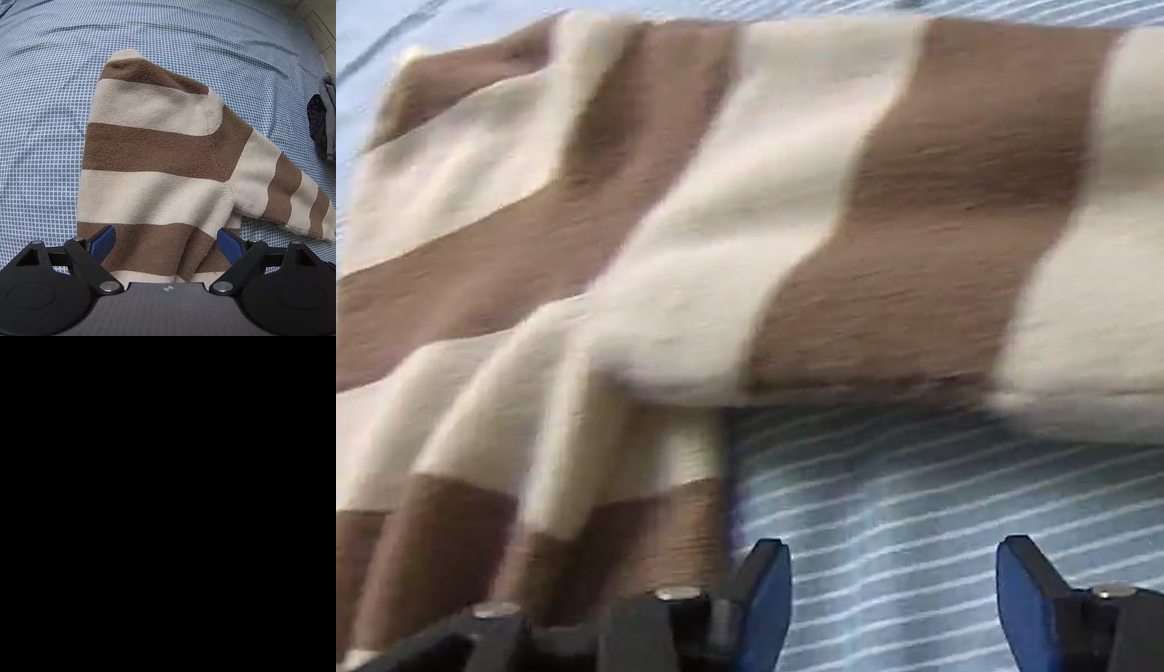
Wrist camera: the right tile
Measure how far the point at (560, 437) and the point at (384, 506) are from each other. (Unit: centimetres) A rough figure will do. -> ~10 cm
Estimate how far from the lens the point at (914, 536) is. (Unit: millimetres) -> Roughly 204 mm from the viewpoint.
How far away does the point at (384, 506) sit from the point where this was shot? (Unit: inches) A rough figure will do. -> 11 in from the camera.
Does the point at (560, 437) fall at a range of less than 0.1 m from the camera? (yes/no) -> no
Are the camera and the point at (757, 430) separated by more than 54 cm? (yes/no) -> no
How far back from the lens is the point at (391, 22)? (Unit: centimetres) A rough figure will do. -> Looks like 58 cm.
